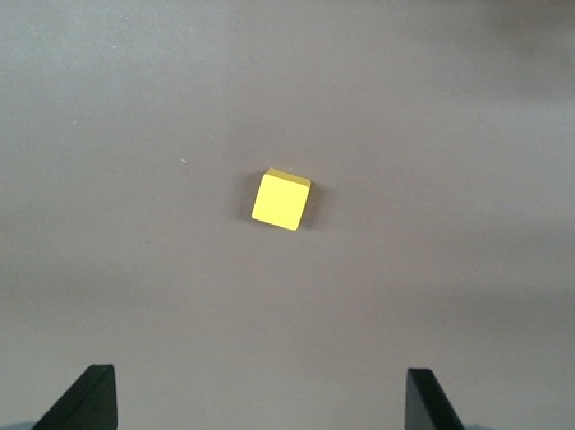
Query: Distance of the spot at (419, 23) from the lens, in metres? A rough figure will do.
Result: 0.51
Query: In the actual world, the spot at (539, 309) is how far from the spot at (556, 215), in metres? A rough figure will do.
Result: 0.11
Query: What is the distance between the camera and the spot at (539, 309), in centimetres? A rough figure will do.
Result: 56
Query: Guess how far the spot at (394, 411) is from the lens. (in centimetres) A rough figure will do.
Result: 61
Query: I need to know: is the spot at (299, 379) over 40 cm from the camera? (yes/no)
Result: Yes.
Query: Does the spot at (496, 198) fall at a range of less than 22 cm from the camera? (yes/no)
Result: No.
